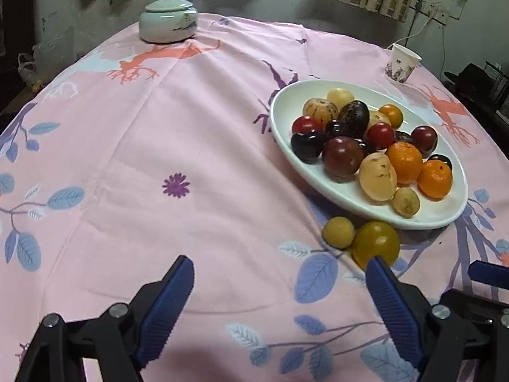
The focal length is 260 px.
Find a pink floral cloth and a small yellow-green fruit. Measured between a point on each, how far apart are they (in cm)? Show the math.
Pink floral cloth: at (193, 130), depth ~ 27.4 cm
Small yellow-green fruit: at (337, 232), depth ~ 19.6 cm
Gap across the image ~ 17.0 cm
Depth gap = 27.4 - 19.6 = 7.8 cm
Distance = sqrt(gap across the image**2 + depth gap**2) = sqrt(17.0**2 + 7.8**2) = 18.7 cm
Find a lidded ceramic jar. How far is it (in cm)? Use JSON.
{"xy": [168, 21], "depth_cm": 42.1}
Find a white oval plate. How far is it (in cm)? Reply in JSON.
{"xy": [444, 204], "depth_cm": 25.6}
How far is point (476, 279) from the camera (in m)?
0.168
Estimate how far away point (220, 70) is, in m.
0.372
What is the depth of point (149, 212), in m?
0.196
